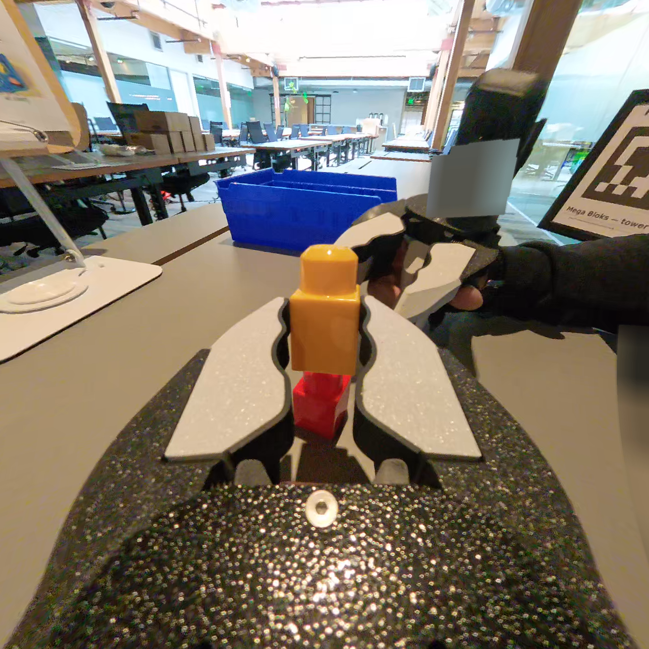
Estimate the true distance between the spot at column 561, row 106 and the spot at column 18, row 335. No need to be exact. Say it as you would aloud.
Five hundred seventeen centimetres

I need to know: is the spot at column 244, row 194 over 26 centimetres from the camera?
Yep

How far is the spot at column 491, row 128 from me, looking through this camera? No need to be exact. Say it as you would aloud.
Eighteen centimetres

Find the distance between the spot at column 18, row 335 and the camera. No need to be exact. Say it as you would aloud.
Twenty-seven centimetres

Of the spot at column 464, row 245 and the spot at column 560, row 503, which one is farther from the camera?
The spot at column 464, row 245

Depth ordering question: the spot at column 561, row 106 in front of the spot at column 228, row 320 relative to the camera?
Nope

